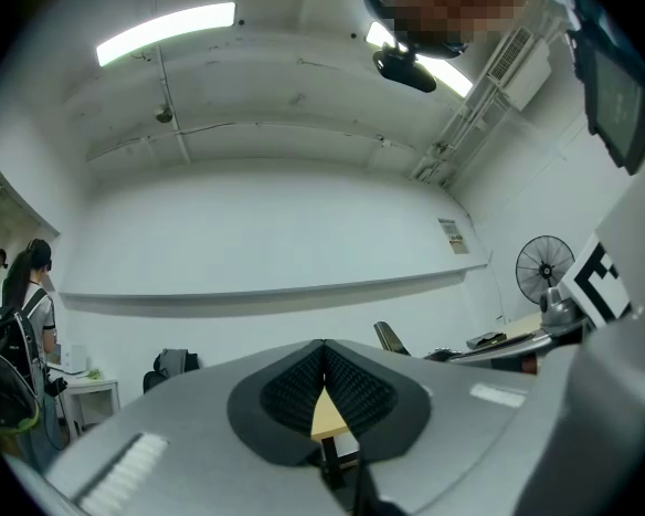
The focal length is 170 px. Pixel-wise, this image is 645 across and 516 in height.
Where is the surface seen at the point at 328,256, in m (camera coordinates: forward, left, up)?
(1.374, -0.050, 0.010)

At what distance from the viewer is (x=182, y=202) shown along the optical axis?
1.33 m

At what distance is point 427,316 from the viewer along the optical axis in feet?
4.90

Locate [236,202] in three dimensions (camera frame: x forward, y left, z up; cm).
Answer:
(144.3, 80.7, 52.4)

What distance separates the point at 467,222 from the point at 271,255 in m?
3.10

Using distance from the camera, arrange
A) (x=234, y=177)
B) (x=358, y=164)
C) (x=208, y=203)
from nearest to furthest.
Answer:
(x=208, y=203)
(x=234, y=177)
(x=358, y=164)

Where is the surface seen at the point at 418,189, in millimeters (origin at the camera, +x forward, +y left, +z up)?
(2260, -1470, 1074)

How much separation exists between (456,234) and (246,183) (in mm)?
2787

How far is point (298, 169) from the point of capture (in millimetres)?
1838

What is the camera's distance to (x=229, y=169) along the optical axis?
1636mm

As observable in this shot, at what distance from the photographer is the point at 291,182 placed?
1700mm

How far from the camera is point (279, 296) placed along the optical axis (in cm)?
130.8

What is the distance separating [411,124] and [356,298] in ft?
7.87

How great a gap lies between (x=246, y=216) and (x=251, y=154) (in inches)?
38.72

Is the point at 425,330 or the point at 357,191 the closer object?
the point at 425,330

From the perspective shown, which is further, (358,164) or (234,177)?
(358,164)

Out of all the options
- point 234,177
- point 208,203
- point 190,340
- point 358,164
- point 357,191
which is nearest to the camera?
point 190,340

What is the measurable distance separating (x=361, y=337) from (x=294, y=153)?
2168 millimetres

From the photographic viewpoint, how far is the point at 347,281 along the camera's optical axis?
1309 millimetres

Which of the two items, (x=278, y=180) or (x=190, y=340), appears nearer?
(x=190, y=340)

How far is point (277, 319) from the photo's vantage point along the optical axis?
1.22m

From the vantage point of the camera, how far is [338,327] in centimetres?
128.8

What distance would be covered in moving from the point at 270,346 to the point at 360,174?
220.5cm
